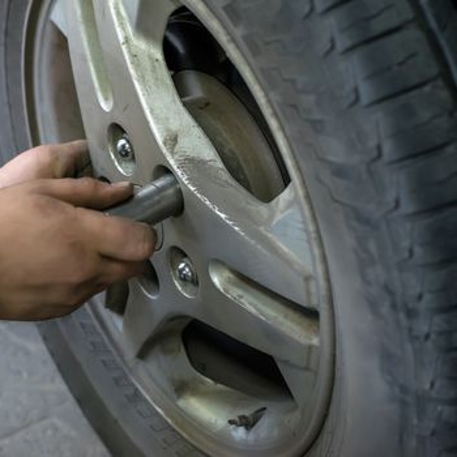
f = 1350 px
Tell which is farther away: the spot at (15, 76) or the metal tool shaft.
the spot at (15, 76)

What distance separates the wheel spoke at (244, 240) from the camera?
Roughly 1.148 m from the viewpoint.

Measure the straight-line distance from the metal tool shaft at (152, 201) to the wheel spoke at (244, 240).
About 0.101 m.

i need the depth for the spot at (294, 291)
1.117 m from the camera.

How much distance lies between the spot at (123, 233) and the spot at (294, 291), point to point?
approx 0.163 m

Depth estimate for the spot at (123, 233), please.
It's roughly 1.182 m from the lens.

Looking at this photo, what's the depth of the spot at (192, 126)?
Close to 1.207 m.

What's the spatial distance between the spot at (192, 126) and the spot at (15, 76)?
approx 0.324 m

